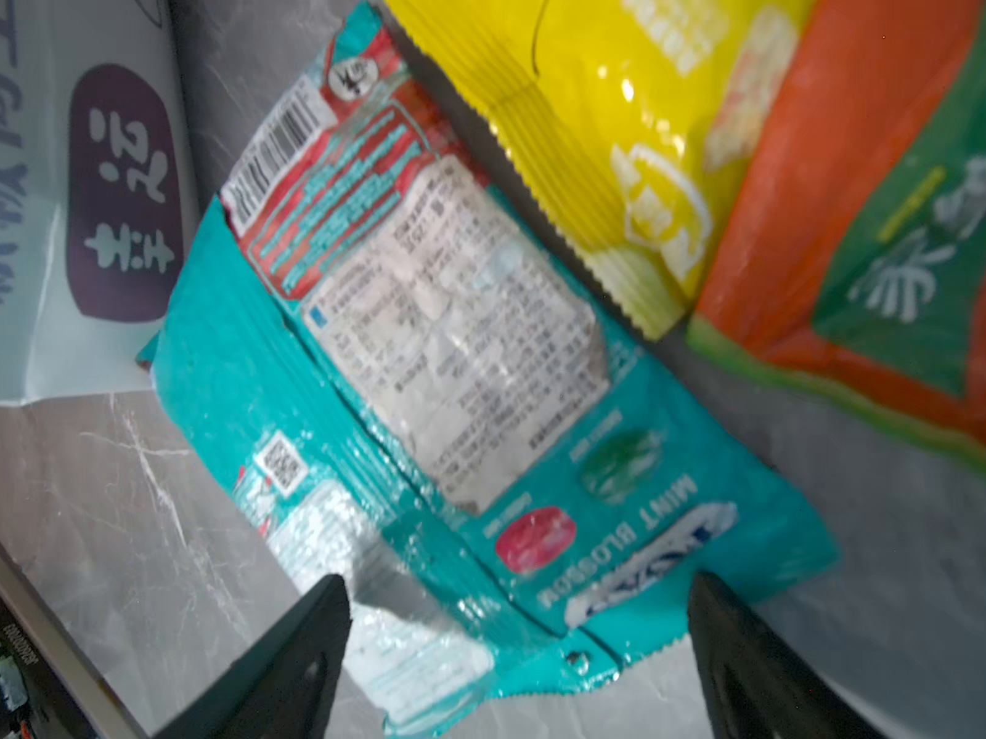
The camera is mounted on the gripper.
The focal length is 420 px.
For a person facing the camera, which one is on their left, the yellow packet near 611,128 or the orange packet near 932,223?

the orange packet

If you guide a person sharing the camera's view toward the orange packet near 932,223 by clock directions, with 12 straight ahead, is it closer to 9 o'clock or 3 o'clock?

3 o'clock

